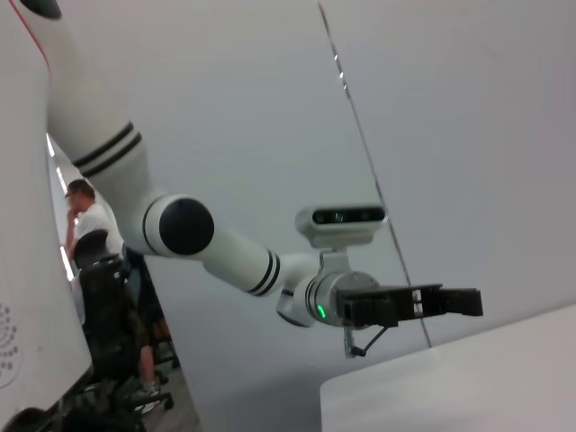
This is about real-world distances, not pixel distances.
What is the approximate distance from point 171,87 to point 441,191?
45.6 cm

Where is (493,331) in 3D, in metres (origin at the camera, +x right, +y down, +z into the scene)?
(0.318, 0.182, 0.875)

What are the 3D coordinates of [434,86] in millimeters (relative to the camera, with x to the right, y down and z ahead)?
(220, -205, 860)

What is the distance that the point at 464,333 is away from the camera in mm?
890

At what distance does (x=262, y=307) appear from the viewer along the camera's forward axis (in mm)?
882

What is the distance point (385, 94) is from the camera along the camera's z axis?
861 millimetres

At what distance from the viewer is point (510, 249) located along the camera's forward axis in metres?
0.88

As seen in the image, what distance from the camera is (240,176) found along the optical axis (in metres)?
0.87

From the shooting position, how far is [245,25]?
850 mm

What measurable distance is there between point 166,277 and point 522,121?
61.6 centimetres

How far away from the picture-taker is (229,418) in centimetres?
89.6

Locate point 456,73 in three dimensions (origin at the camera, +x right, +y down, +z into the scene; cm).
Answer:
(25.4, -22.5, 85.9)

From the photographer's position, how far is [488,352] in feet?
2.63

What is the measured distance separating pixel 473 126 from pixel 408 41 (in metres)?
0.17

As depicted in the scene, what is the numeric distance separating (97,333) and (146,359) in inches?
13.85

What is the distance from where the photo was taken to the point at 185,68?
2.798 feet

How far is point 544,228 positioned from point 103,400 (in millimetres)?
3277

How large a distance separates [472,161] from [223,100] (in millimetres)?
405
